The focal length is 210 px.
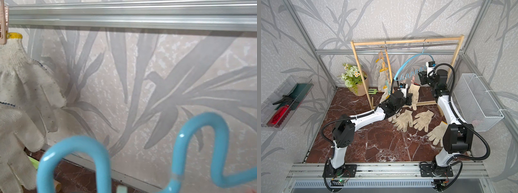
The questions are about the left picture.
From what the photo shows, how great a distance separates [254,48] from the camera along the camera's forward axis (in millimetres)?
299

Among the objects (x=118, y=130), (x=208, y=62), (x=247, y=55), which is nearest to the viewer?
(x=247, y=55)

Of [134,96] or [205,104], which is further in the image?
[134,96]

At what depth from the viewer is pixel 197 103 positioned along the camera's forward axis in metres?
0.379

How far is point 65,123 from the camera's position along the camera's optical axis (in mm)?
566

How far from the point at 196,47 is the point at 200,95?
0.266 ft

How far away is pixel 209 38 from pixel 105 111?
264 mm

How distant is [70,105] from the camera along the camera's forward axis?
520 mm

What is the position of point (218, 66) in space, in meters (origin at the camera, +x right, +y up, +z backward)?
(0.133, 0.043, -0.330)

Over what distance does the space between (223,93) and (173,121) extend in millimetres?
107

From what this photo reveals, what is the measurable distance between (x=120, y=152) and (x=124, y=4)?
0.346 m

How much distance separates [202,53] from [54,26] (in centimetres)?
28.3

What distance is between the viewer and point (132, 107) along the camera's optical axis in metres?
0.442

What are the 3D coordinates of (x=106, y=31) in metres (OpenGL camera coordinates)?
(-0.042, 0.109, -0.369)

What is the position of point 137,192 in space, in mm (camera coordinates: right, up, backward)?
(18, -207, -509)

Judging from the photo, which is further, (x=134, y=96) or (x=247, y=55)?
(x=134, y=96)

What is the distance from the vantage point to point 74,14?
0.341 m

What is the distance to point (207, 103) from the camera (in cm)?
37.2

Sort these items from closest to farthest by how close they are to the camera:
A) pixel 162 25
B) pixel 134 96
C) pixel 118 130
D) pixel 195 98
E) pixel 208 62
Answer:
pixel 162 25
pixel 208 62
pixel 195 98
pixel 134 96
pixel 118 130

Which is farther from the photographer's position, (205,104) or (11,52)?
(205,104)

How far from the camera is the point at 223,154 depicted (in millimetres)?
99

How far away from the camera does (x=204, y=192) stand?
1.596 ft

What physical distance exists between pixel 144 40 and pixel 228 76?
13.8 cm
